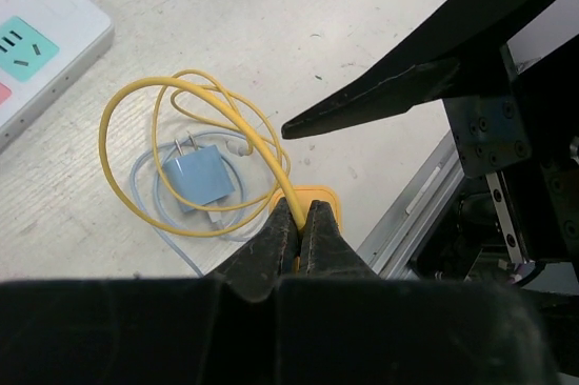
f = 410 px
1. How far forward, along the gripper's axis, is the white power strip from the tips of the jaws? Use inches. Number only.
6.5
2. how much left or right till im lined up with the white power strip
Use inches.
left 7.2
